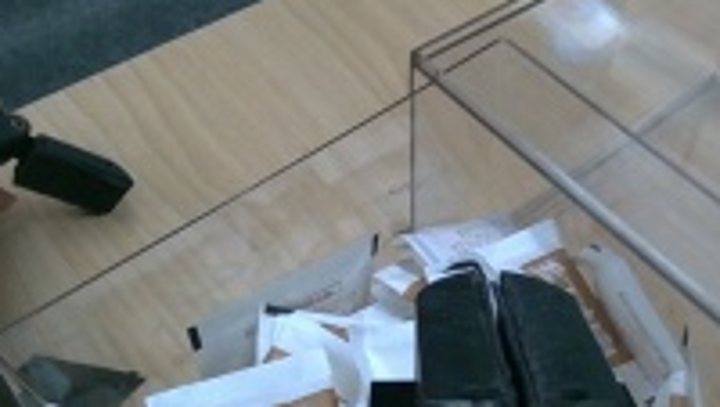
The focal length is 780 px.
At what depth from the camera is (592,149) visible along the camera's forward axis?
0.709ft

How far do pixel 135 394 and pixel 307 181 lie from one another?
8.7 centimetres

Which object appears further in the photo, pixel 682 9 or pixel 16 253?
pixel 16 253

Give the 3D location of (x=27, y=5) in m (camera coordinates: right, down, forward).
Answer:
(-0.580, -0.343, 1.460)

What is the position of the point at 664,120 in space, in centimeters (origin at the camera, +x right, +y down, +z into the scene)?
(14.1, -3.8, 35.8)

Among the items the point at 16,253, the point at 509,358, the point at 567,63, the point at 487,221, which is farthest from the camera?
the point at 16,253

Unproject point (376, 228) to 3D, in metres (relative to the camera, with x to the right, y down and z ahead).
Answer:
(0.006, 0.009, 0.268)

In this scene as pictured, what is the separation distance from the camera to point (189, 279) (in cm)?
24.0

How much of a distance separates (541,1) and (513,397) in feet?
0.624

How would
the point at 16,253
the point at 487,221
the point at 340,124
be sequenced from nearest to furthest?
the point at 487,221
the point at 16,253
the point at 340,124

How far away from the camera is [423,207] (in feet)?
0.876

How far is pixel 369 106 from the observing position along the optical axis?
0.374 meters

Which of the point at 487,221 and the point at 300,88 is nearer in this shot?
the point at 487,221

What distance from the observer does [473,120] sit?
0.700ft

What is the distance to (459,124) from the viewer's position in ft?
0.728

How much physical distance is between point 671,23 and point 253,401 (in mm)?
225

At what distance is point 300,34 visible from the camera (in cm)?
41.1

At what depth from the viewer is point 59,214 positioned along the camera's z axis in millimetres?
343

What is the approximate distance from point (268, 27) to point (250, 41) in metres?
0.014

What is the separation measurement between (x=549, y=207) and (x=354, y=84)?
7.15 inches

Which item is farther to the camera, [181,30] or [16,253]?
[181,30]

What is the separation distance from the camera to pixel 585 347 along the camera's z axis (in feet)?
0.286

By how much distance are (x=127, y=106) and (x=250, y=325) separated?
183 millimetres
